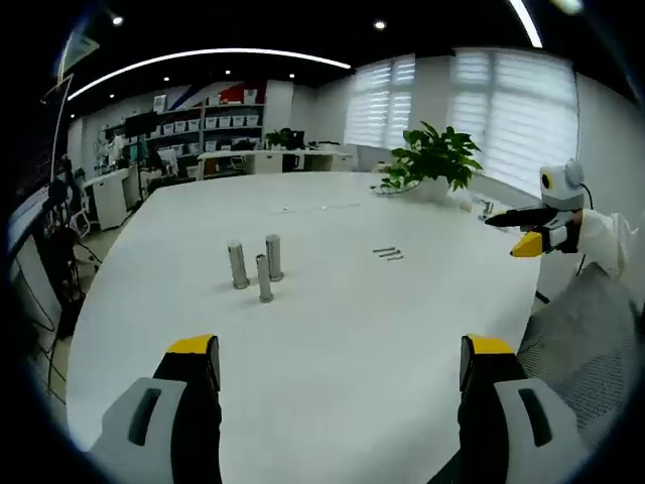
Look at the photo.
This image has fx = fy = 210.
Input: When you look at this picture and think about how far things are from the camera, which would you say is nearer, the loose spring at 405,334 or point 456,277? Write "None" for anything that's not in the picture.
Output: None
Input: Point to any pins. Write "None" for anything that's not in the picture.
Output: 264,281
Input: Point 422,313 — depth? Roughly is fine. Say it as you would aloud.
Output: twenty-seven centimetres
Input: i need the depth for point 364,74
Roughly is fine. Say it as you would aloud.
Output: two hundred ninety-two centimetres
